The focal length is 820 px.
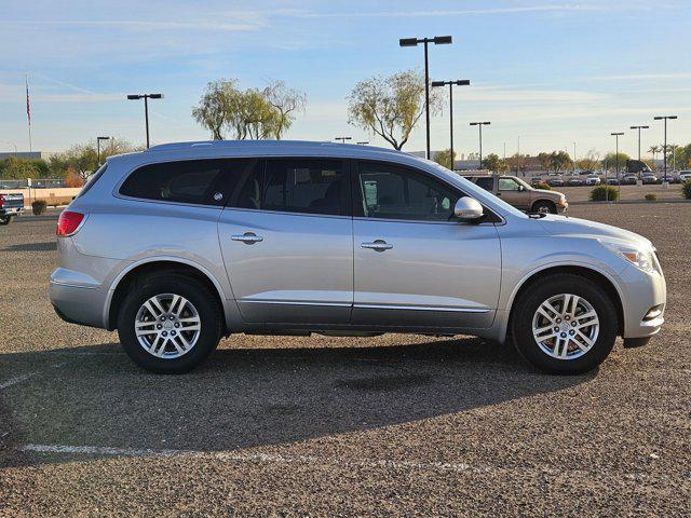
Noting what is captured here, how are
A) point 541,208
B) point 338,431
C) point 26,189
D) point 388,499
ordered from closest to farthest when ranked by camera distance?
point 388,499 → point 338,431 → point 541,208 → point 26,189

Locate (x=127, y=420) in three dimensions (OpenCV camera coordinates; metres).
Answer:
(-1.49, 1.11, 5.60)

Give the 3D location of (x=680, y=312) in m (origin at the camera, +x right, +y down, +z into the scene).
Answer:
(3.93, 0.63, 9.58)

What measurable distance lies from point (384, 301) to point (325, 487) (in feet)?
8.21

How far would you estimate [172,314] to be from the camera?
6.78m

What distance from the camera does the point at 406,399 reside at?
237 inches

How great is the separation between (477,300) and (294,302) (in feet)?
4.91

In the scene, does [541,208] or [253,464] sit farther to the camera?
[541,208]

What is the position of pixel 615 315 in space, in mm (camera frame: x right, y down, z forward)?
(2184, 458, 6594)

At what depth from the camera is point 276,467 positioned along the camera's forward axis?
4.63 metres

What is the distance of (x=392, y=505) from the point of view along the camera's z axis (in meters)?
4.06

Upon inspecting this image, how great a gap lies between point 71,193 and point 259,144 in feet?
229

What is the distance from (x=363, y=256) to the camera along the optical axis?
6609 mm

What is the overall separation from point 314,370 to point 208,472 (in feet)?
8.08

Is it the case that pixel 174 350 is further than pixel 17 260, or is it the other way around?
pixel 17 260

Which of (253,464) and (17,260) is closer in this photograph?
(253,464)

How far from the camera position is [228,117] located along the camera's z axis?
7319cm

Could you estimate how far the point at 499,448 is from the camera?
491 cm

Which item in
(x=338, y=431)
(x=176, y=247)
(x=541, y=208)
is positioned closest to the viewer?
(x=338, y=431)

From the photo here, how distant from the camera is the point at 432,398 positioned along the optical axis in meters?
6.04

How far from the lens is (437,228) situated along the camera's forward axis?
21.9 feet

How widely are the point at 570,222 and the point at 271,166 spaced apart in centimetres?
259

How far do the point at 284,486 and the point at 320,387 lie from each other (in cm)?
205
